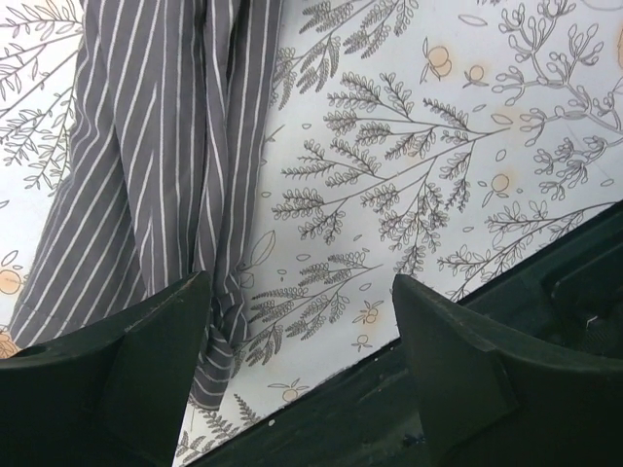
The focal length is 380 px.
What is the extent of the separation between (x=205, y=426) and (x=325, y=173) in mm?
156

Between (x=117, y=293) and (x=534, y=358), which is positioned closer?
(x=534, y=358)

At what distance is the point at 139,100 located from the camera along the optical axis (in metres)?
0.145

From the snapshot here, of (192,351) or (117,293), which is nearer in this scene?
(192,351)

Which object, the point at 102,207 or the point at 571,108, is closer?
the point at 102,207

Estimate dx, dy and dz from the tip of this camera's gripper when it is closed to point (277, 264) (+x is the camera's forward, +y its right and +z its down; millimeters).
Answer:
(45, -12, -4)

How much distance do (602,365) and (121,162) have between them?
162 millimetres

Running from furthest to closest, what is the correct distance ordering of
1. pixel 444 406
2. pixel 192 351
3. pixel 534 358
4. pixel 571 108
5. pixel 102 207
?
pixel 571 108
pixel 102 207
pixel 192 351
pixel 444 406
pixel 534 358

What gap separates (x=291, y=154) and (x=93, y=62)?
0.089 m

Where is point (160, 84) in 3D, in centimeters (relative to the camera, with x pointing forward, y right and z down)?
(14.6, -5.5, -5.9)

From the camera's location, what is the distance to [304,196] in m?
0.187

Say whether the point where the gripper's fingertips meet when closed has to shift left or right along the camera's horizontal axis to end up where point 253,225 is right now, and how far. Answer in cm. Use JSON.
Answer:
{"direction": "left", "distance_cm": 2.3}

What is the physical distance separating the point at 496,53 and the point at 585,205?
94 mm

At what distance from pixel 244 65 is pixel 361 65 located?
5.6 cm

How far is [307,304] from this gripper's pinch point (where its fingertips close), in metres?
0.055

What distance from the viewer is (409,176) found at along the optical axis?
0.618ft

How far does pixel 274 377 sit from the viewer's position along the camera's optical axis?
21.1 centimetres

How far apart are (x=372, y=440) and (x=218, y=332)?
0.121 metres

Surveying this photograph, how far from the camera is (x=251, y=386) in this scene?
211mm

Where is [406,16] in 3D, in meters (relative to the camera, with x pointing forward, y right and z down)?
(0.170, 0.046, -0.099)

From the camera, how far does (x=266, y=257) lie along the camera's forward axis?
0.634 feet

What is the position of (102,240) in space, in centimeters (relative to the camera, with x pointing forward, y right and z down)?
(16.0, -8.5, 0.2)

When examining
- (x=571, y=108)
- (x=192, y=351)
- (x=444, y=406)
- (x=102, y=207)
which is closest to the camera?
(x=444, y=406)

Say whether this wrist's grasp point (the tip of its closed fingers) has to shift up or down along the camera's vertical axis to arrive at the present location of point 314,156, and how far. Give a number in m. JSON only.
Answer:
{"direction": "up", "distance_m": 0.057}

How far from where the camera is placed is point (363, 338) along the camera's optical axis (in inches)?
8.21

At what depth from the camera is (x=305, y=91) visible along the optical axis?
175 millimetres

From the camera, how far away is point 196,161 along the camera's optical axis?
0.157 meters
